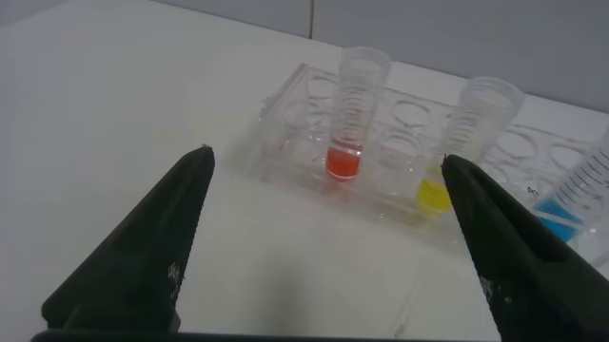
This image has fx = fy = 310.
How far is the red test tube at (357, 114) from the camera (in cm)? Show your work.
Real span ≈ 2.7 cm
Opposite edges: (334, 108), (372, 119)
Apparent span = sqrt((372 - 334)^2 + (119 - 108)^2) = 40 px
Distance from the camera = focal length * real span / apparent span = 310 * 2.7 / 40 = 20.9 cm
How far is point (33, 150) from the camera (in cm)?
29.1
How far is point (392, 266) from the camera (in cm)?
22.8
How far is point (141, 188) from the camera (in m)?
0.27
